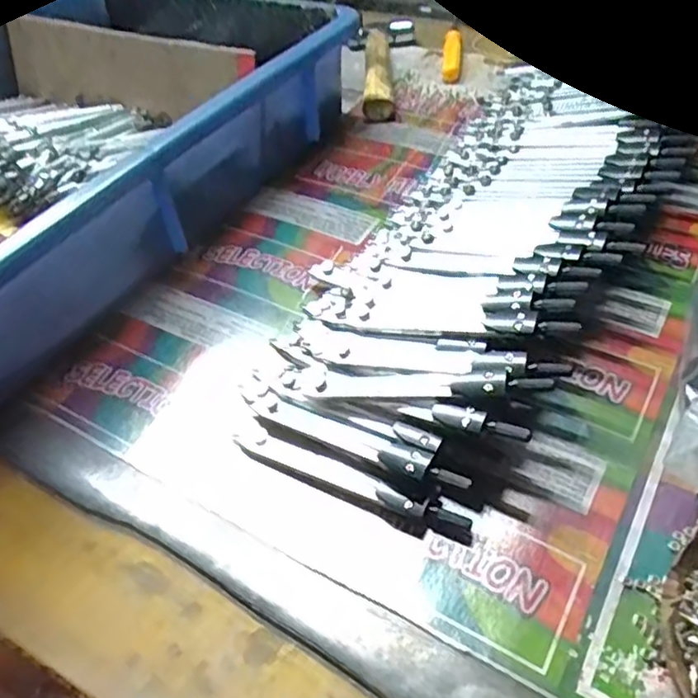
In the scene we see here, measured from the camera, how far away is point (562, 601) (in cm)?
24.2

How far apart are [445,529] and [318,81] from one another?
0.32m

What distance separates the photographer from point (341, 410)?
0.964 ft

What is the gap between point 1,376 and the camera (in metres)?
0.32

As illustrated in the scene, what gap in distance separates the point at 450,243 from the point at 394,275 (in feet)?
0.12

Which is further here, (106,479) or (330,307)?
(330,307)

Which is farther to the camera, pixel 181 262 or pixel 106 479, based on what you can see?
pixel 181 262

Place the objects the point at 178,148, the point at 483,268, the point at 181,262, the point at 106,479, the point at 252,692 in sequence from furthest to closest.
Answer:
1. the point at 181,262
2. the point at 178,148
3. the point at 483,268
4. the point at 106,479
5. the point at 252,692

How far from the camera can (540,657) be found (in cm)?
22.8

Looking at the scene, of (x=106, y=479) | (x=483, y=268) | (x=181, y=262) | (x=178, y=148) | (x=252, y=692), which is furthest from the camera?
(x=181, y=262)

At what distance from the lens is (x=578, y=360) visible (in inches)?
12.57

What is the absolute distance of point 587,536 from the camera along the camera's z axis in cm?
26.0

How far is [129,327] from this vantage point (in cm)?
36.2

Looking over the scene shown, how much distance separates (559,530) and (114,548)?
0.608 ft

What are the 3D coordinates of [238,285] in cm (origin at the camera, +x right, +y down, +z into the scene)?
(-6.6, -3.8, 38.3)

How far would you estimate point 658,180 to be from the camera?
1.133 ft

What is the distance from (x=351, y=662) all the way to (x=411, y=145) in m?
0.36

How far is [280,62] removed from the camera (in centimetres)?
40.6

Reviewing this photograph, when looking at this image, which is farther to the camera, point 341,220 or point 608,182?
point 341,220

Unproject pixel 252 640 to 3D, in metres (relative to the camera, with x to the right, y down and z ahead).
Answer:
(-0.037, 0.110, 0.243)

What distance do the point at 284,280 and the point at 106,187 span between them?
0.360 ft

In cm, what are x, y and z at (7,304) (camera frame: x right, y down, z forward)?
(-15.8, -2.1, 29.8)

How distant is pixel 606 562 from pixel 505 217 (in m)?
0.18
